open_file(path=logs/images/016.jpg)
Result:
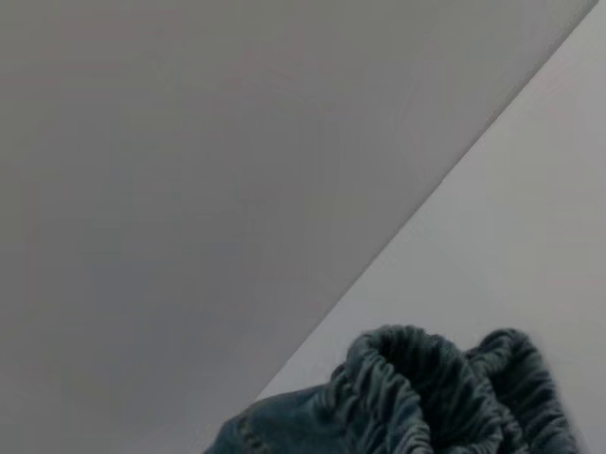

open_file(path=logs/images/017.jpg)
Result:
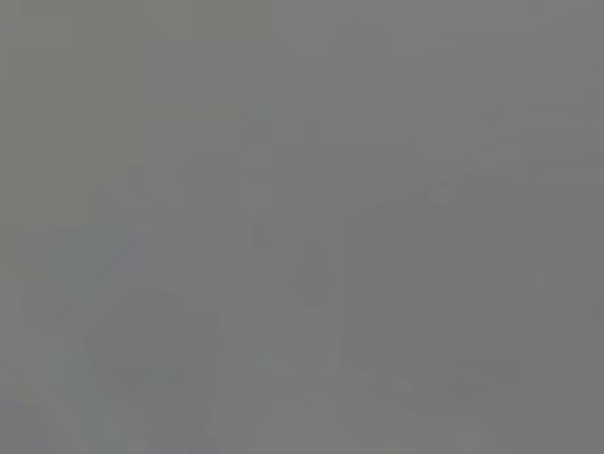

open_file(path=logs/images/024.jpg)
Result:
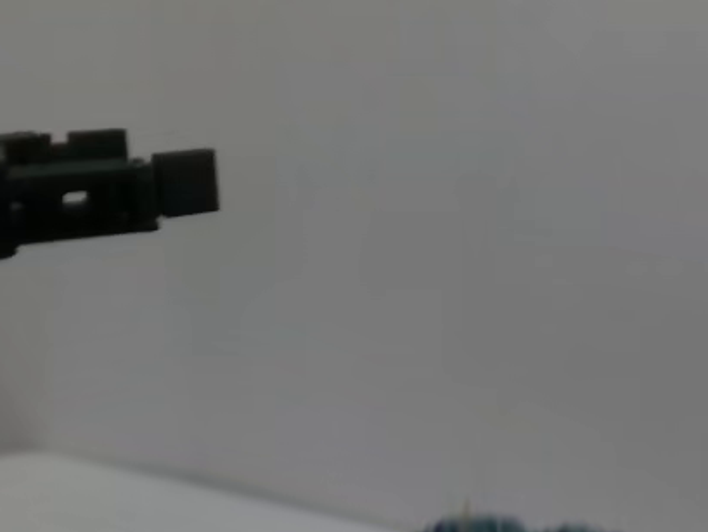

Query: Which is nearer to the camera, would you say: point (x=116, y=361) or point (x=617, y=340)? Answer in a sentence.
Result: Of point (x=116, y=361) and point (x=617, y=340), the lower depth value goes to point (x=617, y=340).
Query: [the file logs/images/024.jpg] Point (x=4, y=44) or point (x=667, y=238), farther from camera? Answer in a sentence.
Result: In terms of distance to the camera, between point (x=4, y=44) and point (x=667, y=238) the larger belongs to point (x=4, y=44).
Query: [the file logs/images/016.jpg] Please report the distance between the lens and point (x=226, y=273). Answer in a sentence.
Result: From the lens, point (x=226, y=273) is about 40.6 cm away.
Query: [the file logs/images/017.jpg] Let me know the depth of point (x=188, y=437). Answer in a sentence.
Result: Looking through the camera, point (x=188, y=437) is about 54.1 cm away.
